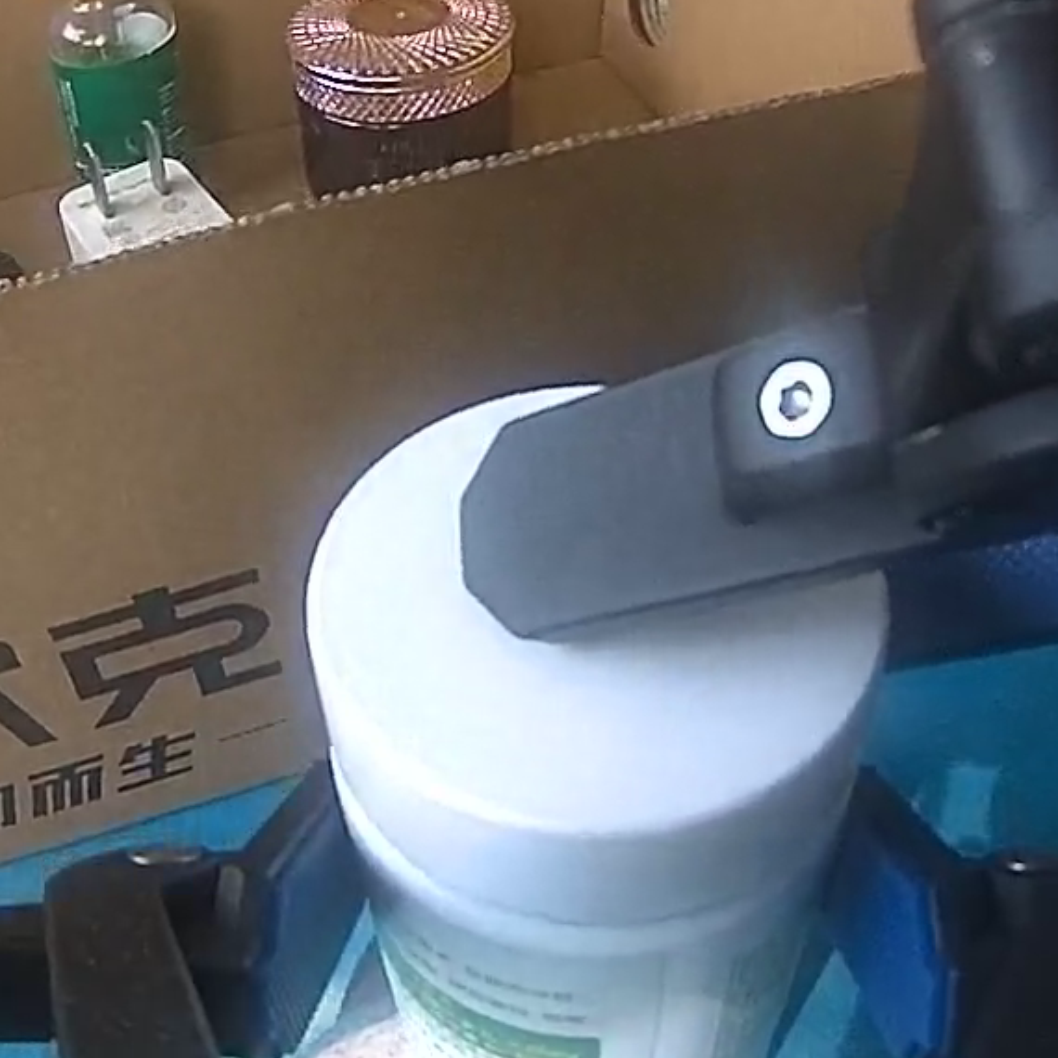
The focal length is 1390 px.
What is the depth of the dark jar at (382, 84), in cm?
34.1
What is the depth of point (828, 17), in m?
0.297
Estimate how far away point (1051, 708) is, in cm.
24.5
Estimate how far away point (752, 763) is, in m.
0.106
